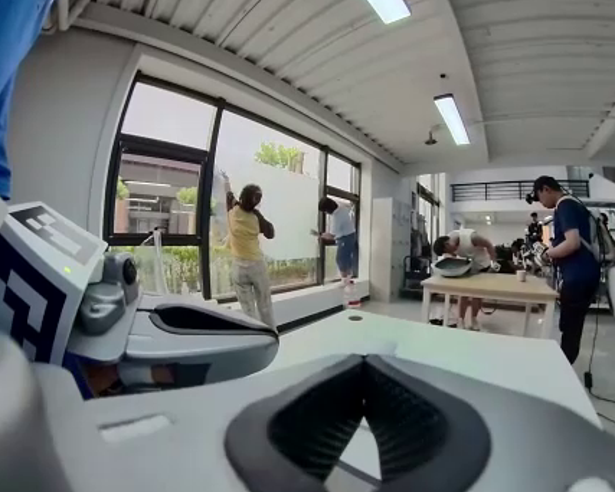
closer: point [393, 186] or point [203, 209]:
point [203, 209]
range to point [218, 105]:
2.18 meters
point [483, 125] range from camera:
2.01 meters
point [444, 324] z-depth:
2.09 meters
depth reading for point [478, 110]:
1.74 meters
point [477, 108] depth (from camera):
1.73 meters
